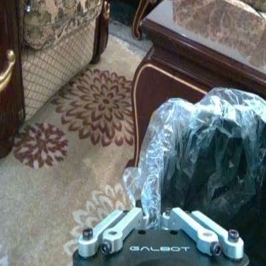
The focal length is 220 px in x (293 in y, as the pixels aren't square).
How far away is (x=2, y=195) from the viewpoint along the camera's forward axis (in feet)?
2.460

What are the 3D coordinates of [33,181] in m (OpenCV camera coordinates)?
(-0.365, 0.134, 0.812)

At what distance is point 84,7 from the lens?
37.22 inches

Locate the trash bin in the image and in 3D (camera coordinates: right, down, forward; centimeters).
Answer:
[246,172], at (12.4, 3.2, 23.1)

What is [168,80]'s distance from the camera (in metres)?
0.663

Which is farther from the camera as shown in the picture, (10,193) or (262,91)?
(10,193)

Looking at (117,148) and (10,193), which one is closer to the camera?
(10,193)

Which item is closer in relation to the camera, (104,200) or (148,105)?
(148,105)

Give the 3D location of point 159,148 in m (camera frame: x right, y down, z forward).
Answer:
(0.022, 0.010, 0.181)

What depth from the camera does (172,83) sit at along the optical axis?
66.2 cm

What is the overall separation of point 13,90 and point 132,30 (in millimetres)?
1345

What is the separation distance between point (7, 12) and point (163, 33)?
45.1cm

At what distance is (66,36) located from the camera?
100.8cm

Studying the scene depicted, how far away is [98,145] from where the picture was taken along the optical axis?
1.001m

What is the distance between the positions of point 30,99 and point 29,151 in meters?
0.159

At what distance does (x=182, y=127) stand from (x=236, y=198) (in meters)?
0.101

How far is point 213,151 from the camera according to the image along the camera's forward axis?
21.9 cm

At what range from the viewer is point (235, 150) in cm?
22.4
